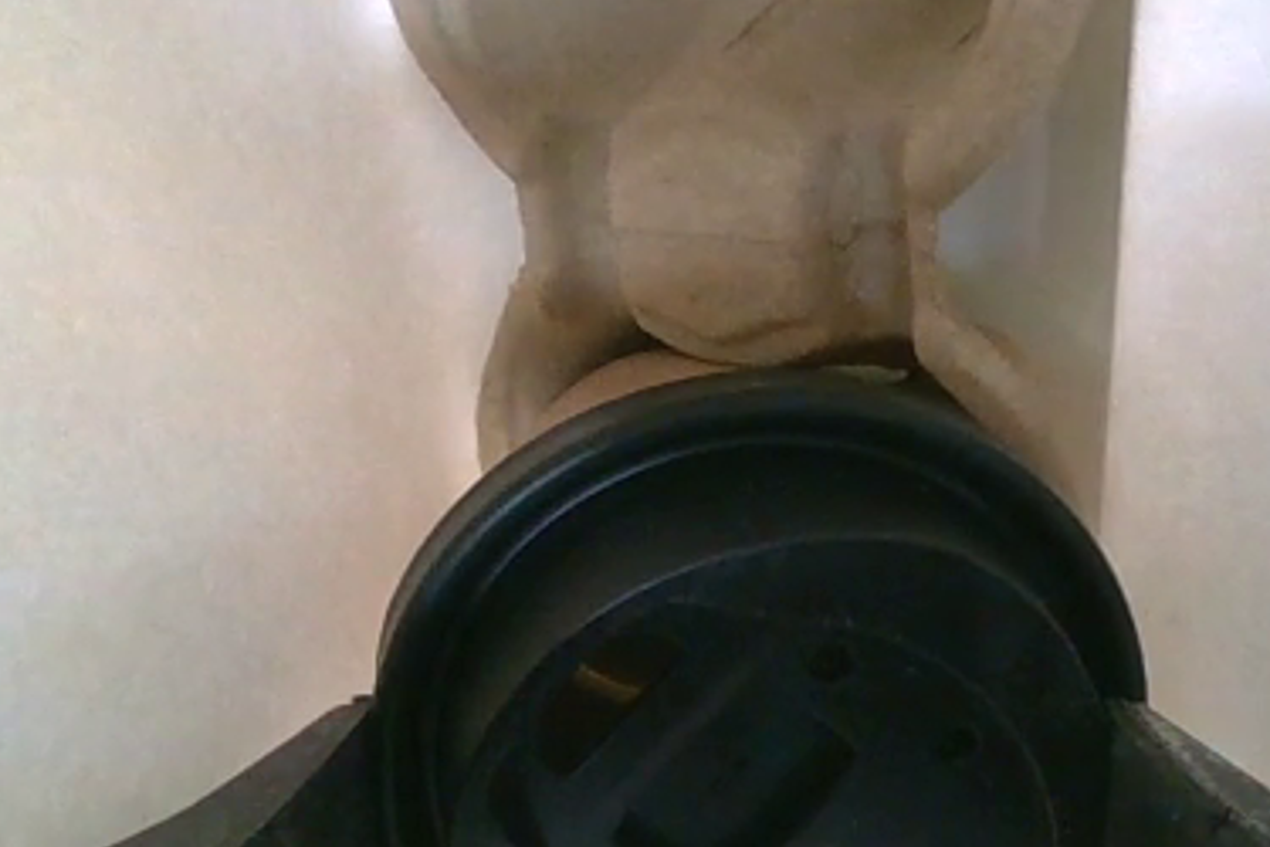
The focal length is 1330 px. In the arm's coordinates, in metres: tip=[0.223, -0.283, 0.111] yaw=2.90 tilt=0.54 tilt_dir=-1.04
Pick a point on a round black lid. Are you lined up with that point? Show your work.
Round black lid: at (753, 784)
Where the gripper would land: (747, 743)
Gap right in the picture ≈ 0.005 m
Gap up in the picture ≈ 0.004 m
Picture right, in the arm's axes = (cos(yaw), sin(yaw)) = (cos(2.90), sin(2.90)) = (-0.971, 0.239)
Picture up, in the arm's axes = (-sin(yaw), cos(yaw)) = (-0.239, -0.971)
Move = gap right × picture right + gap up × picture up = 0.005 × (-0.971, 0.239) + 0.004 × (-0.239, -0.971) = (-0.006, -0.003) m
Target = tip + move = (0.223, -0.283) + (-0.006, -0.003) = (0.217, -0.286) m
Length of the move = √((-0.006)² + (-0.003)²) = 0.007 m
Lined up (within 0.02 m)? 0.007 < 0.02, so yes
